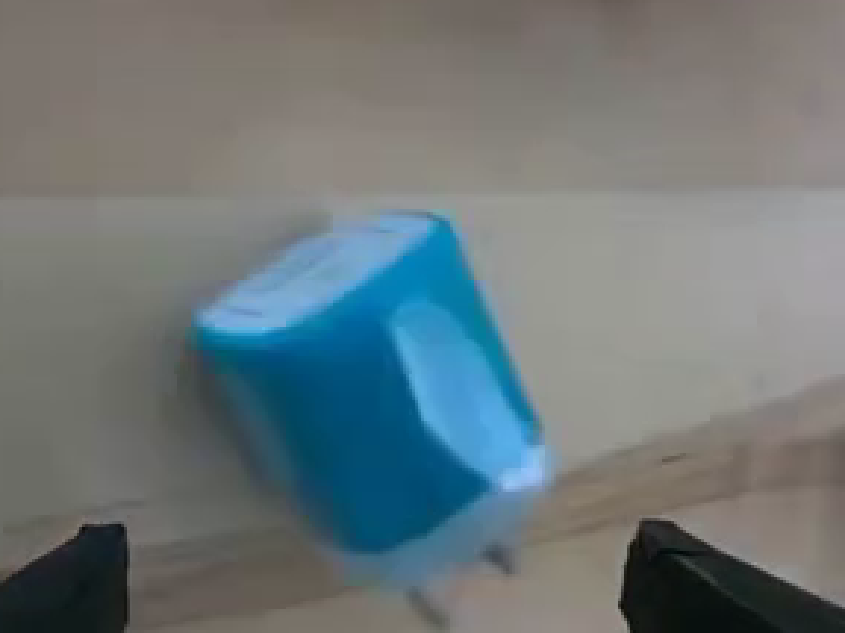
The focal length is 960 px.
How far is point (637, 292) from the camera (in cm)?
14.6
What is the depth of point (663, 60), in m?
0.139
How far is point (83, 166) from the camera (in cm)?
10.7
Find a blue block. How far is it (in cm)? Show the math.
Location: (375, 387)
Opposite edges: (286, 490), (504, 344)
Size in pixels = √((504 - 286)² + (490 - 344)²) = 262 px
True size ≈ 2.8 cm
Depth = focal length × true size / size in pixels = 960 × 2.8 / 262 = 10.3 cm
